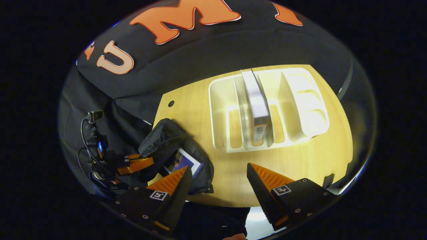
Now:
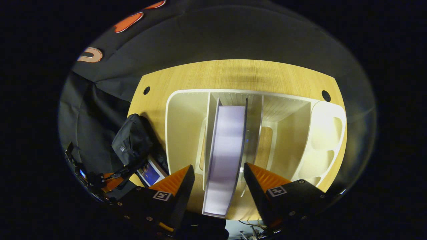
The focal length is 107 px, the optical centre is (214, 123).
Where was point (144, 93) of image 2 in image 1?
[169, 106]
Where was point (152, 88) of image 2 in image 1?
[177, 101]
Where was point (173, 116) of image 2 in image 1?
[212, 97]
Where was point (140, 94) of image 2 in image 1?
[164, 107]
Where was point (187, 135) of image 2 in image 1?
[219, 116]
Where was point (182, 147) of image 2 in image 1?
[218, 122]
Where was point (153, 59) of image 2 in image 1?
[177, 76]
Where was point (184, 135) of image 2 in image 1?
[218, 114]
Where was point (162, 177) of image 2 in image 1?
[196, 163]
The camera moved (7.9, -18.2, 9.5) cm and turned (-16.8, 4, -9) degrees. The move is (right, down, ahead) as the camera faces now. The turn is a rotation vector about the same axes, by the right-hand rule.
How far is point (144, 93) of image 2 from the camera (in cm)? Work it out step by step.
In image 1: (169, 106)
Lens distortion: too large to triangulate
Depth ~ 49.1 cm
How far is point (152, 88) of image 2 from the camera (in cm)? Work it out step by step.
In image 1: (177, 101)
Lens distortion: too large to triangulate
Depth ~ 47.4 cm
